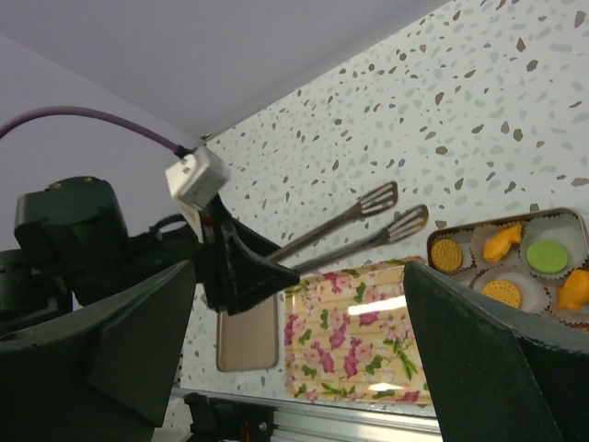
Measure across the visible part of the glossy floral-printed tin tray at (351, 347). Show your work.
Real size ~ 21.5 cm
Edge pixels: (335, 272), (360, 400)
Apparent size = sqrt((360 - 335)**2 + (400 - 272)**2) = 130 px
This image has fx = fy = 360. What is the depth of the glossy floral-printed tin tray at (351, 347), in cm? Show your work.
Depth = focal length * real size / apparent size = 360 * 21.5 / 130 = 59.5 cm
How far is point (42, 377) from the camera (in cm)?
6.3
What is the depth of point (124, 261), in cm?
30.3
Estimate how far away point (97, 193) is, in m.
0.271
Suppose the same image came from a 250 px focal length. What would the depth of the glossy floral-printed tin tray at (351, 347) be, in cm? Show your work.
Depth = focal length * real size / apparent size = 250 * 21.5 / 130 = 41.3 cm
